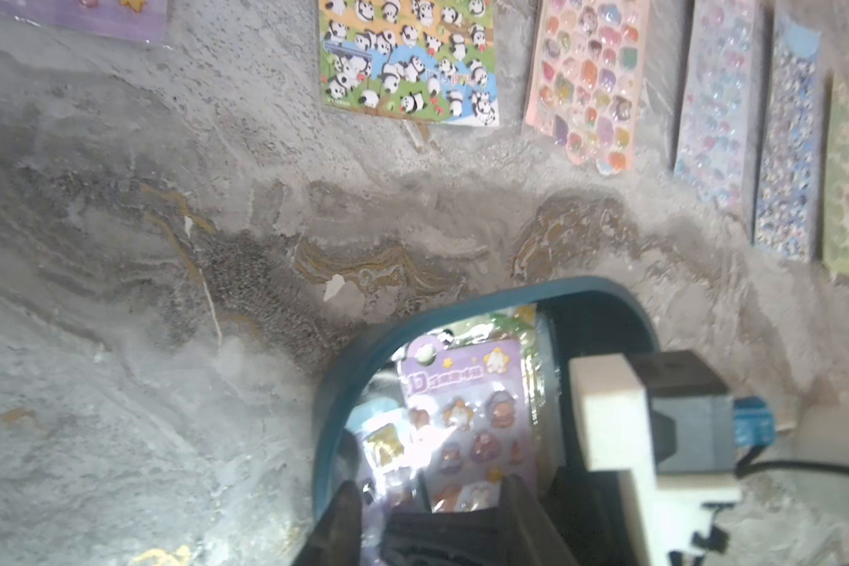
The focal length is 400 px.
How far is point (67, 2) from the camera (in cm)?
13.7
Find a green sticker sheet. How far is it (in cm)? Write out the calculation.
Position in the image: (846, 110)
Edge pixels: (841, 274), (848, 92)
Span in the image = √((848 − 841)² + (274 − 92)²) = 182 px
Actual span ≈ 19.0 cm
Depth = focal length × actual span / span in the image = 400 × 19.0 / 182 = 41.8 cm
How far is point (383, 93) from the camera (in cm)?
19.0
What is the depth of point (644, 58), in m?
0.279
